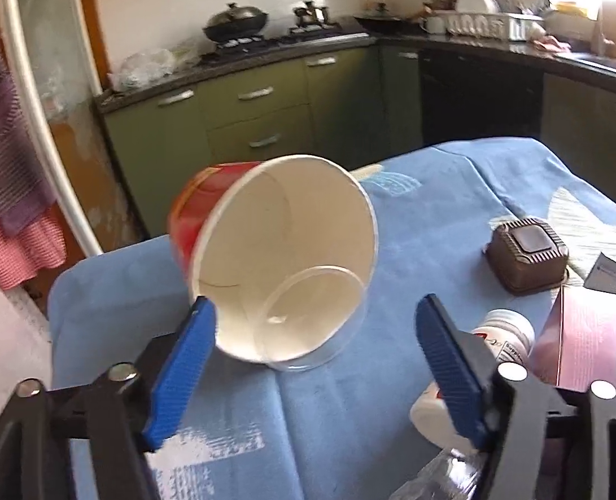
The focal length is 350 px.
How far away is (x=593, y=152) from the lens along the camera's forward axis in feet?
2.256

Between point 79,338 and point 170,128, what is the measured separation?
3.944 feet

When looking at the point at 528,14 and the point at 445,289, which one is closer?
the point at 445,289

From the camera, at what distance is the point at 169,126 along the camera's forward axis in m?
1.261

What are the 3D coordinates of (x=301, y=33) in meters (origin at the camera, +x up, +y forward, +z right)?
(1.064, 1.480, -0.034)

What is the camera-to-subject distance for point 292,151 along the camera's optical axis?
5.021 ft

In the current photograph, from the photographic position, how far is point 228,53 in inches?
54.66

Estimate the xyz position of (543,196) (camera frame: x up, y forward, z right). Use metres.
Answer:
(0.055, 0.329, 0.270)

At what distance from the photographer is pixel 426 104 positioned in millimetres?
1295

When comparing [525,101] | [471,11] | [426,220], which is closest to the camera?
[426,220]

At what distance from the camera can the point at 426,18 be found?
1.302m

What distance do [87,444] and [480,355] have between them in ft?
0.854

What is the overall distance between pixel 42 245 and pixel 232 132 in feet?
2.952

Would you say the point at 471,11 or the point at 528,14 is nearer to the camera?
the point at 528,14

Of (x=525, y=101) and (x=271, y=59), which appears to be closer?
(x=525, y=101)

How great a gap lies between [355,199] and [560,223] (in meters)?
0.246

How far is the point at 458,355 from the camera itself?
8.1cm

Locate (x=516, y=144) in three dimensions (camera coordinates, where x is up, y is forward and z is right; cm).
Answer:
(13.7, 39.6, 28.4)

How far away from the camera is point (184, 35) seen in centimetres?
147.3

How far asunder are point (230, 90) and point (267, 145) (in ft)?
0.983

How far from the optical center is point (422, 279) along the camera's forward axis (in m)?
0.277

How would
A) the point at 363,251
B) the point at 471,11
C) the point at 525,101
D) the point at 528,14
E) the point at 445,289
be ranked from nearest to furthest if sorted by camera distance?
1. the point at 363,251
2. the point at 445,289
3. the point at 525,101
4. the point at 528,14
5. the point at 471,11

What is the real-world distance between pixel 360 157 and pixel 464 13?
0.873m
